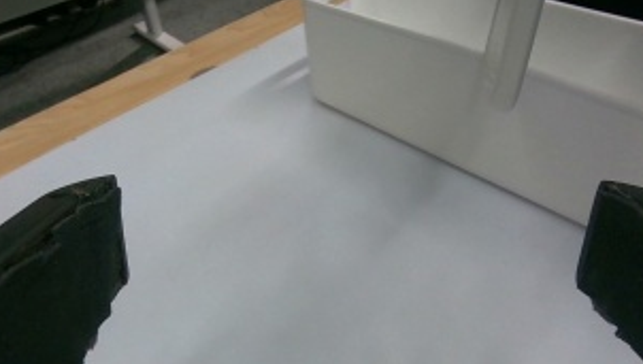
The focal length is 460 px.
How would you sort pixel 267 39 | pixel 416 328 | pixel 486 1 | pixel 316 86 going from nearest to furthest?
1. pixel 416 328
2. pixel 486 1
3. pixel 316 86
4. pixel 267 39

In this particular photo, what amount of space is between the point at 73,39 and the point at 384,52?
1.934 meters

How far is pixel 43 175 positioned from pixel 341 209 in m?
0.226

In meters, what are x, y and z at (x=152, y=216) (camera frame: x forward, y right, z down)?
(0.310, -0.115, 0.023)

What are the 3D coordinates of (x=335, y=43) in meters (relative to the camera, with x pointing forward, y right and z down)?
(0.338, 0.010, -0.101)

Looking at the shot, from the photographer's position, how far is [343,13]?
31.5cm

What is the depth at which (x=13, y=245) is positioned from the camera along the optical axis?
6.1 cm

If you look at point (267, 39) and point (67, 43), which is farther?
point (67, 43)

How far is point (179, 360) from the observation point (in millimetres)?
237

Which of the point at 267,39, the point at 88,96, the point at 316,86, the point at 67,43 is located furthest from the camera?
the point at 67,43

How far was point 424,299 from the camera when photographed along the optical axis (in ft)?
0.859

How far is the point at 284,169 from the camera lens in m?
0.341

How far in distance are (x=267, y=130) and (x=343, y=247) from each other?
5.22 inches

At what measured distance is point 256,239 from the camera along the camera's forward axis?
0.966ft

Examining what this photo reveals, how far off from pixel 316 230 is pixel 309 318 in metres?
0.062

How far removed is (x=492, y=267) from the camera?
27.6cm

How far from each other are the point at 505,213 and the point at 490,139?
0.050 metres

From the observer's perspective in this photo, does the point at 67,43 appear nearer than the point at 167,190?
No

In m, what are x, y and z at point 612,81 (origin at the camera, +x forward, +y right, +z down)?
(0.313, 0.195, -0.067)

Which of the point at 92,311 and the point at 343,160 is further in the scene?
the point at 343,160

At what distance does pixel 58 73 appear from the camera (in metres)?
1.669

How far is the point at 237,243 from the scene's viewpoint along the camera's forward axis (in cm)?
29.2

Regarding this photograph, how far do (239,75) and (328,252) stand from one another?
223 millimetres
